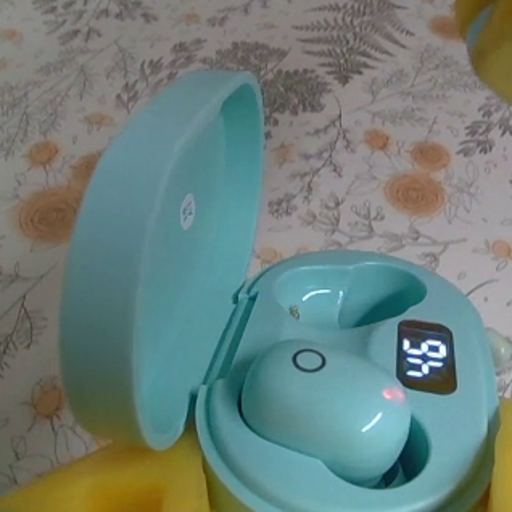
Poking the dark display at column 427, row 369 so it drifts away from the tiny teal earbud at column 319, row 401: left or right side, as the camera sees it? Left
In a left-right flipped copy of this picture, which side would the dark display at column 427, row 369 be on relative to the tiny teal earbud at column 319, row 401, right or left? Left
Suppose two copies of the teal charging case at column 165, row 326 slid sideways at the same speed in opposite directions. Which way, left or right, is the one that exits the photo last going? Right
